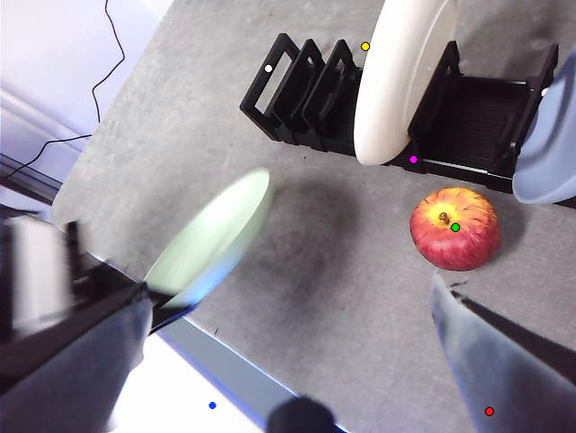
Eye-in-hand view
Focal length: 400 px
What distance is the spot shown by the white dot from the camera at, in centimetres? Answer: Approximately 53.4 cm.
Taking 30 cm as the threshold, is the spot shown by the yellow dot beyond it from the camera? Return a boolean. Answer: True
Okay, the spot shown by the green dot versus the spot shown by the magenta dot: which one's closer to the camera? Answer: The spot shown by the green dot.
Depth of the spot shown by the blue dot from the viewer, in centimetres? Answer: Approximately 46.6 cm.
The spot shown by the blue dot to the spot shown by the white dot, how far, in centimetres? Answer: Approximately 42.0 cm.
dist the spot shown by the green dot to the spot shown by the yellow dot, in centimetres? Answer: Approximately 33.3 cm.
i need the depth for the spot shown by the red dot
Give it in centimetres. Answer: Approximately 10.2 cm.
